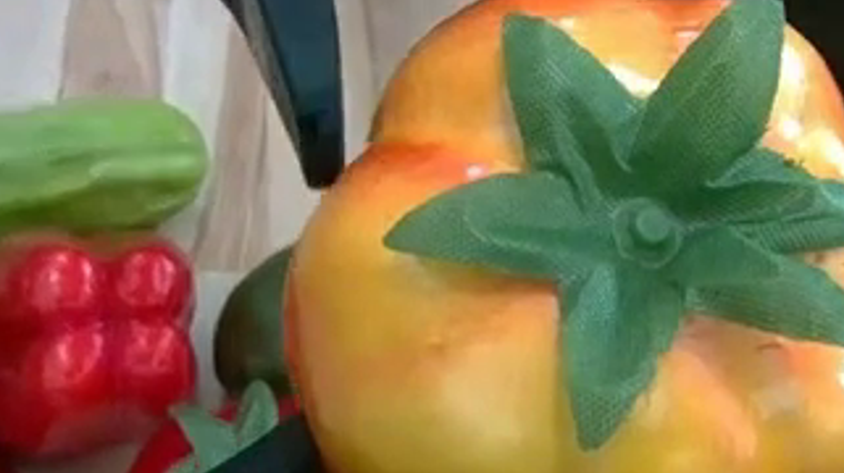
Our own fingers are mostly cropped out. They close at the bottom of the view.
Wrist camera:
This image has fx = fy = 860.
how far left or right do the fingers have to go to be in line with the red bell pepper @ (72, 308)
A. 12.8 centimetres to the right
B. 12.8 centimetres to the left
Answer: B
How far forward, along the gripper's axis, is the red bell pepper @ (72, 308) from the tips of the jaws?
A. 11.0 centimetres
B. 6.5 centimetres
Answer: A
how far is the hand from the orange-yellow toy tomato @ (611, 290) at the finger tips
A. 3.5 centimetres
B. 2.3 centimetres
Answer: A
